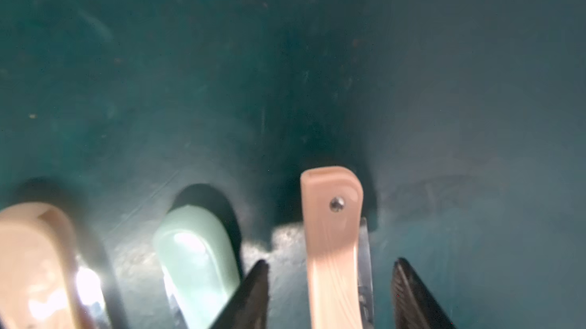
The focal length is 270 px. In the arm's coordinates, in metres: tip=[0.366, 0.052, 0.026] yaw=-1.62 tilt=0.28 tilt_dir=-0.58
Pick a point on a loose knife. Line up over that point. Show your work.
Loose knife: pixel (331, 204)
Where the gripper would land: (321, 279)
Offset right in the picture ≈ 0.003 m
Offset up in the picture ≈ 0.026 m
Picture right, in the arm's axes = (cos(yaw), sin(yaw)) = (cos(-1.62), sin(-1.62)) = (-0.049, -0.999)
Picture up, in the arm's axes = (-sin(yaw), cos(yaw)) = (0.999, -0.049)
Move = offset right × picture right + offset up × picture up = 0.003 × (-0.049, -0.999) + 0.026 × (0.999, -0.049) = (0.026, -0.004) m
New position = tip + move = (0.366, 0.052) + (0.026, -0.004) = (0.392, 0.048) m
Length of the move = √(0.026² + (-0.004)²) = 0.026 m
Already lined up (within 0.02 m)? 0.026 ≥ 0.02, so no
